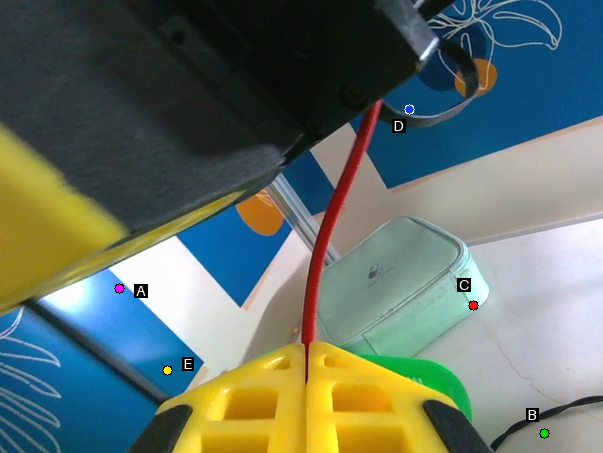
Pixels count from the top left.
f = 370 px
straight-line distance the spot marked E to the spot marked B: 511 millimeters
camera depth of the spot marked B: 382 millimeters
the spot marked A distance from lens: 564 millimeters
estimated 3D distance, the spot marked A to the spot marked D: 565 millimeters
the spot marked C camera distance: 551 millimeters
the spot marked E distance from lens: 588 millimeters
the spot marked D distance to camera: 655 millimeters
